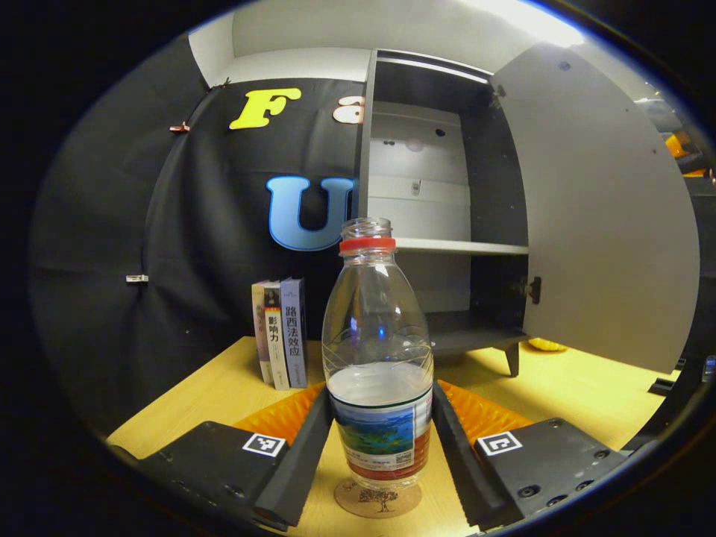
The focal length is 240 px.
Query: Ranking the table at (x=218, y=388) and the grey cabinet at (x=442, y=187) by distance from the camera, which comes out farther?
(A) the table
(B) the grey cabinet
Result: B
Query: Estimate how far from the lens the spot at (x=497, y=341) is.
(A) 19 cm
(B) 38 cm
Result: B
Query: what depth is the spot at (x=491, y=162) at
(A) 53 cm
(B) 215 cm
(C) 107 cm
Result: A
